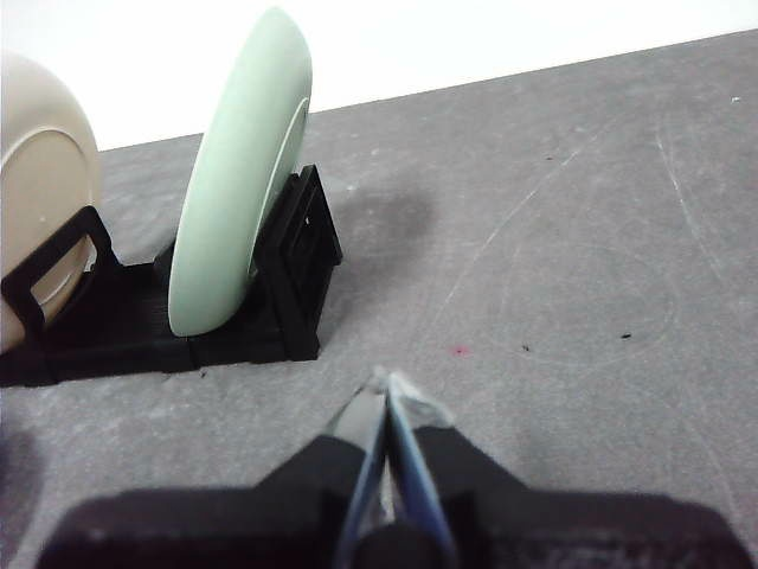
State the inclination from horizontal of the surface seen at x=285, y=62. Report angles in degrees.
82°

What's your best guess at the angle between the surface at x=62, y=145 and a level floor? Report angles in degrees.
66°

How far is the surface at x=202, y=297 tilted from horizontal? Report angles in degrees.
60°

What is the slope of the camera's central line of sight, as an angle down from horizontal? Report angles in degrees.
35°

